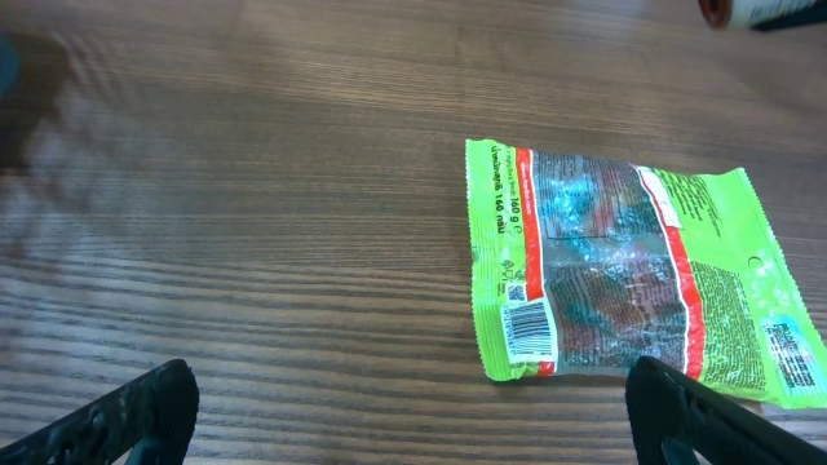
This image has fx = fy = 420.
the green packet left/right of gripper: right
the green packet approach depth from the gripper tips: 11.2 centimetres
